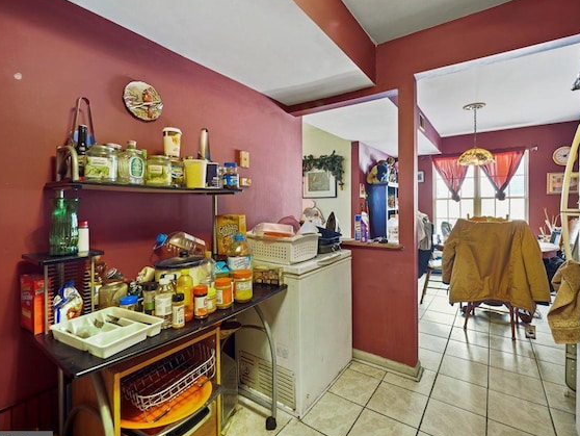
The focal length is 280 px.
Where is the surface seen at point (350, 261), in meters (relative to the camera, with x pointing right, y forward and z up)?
(0.48, 2.15, -0.33)

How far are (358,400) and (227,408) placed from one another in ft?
2.59

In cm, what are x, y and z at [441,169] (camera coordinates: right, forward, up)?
(294, 519, 95)

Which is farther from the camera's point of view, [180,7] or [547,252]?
[547,252]

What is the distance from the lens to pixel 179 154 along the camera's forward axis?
155 cm

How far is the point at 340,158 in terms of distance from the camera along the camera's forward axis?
4.46 meters

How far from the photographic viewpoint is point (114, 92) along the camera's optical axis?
54.4 inches

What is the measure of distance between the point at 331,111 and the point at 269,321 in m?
2.24

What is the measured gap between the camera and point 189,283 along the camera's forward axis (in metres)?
1.24

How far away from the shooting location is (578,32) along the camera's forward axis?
4.43 feet

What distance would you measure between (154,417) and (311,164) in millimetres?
4102

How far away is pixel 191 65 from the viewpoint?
1.70m

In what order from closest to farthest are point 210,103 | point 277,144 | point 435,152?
point 210,103 → point 277,144 → point 435,152

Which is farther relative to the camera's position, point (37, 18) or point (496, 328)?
point (496, 328)

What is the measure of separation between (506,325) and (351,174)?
273cm

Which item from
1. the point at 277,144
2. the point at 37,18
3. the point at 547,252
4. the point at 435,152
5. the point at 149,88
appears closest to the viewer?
the point at 37,18

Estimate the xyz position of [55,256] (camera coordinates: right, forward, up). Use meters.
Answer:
(-0.87, 1.10, -0.14)

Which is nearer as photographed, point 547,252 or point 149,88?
point 149,88

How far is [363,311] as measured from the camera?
2.19 metres

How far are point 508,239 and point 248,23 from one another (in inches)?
96.5

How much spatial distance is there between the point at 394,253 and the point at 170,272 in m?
1.49

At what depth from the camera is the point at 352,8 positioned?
5.32ft

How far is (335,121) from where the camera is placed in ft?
10.9
